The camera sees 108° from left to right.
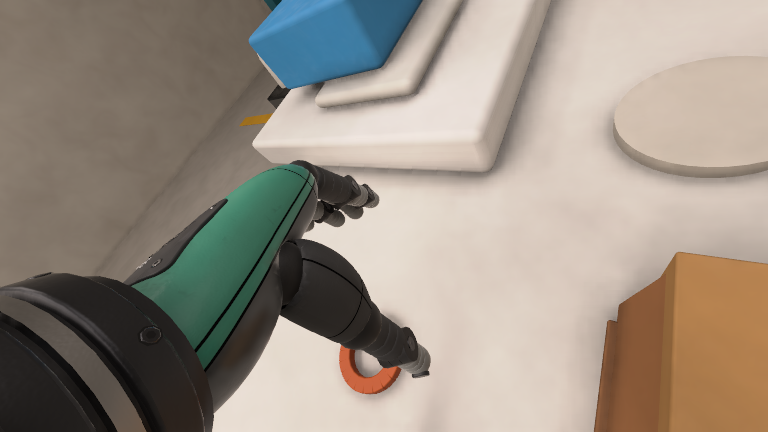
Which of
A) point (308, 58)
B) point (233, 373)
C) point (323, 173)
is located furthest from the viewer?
point (308, 58)

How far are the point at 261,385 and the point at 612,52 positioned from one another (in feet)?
2.412

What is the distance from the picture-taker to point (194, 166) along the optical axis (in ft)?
11.834

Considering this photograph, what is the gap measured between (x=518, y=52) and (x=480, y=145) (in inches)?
7.26

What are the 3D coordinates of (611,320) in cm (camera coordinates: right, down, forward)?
(21.6, 9.9, 26.9)

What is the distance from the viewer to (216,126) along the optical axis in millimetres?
4058

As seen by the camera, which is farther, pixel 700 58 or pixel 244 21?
pixel 244 21

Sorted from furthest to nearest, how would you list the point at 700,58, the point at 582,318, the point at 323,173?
the point at 700,58, the point at 582,318, the point at 323,173

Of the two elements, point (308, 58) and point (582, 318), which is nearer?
point (582, 318)

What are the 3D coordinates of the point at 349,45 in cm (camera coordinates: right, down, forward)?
(-6.0, -29.8, 49.5)

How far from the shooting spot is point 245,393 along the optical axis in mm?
432

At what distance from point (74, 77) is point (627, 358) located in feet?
15.378

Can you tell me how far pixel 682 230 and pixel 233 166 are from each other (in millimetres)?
3347

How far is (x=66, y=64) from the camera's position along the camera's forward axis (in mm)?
2924

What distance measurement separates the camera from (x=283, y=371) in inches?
16.54

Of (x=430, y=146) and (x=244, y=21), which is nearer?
(x=430, y=146)

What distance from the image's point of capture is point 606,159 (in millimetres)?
353

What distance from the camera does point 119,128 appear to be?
3.299 meters

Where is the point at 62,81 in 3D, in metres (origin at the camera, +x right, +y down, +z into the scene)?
(-3.317, -1.388, 2.918)

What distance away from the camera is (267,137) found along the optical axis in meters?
0.686

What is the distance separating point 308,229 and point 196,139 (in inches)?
181.72

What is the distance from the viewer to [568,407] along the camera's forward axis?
0.836 ft

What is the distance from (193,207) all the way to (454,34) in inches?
126.75
